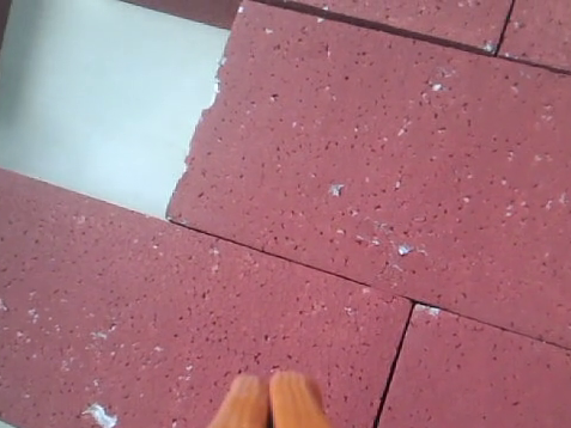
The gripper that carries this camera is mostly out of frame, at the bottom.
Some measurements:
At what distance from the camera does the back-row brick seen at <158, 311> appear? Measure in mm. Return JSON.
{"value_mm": 286}
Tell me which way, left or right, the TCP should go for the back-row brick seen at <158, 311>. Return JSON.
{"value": "left"}
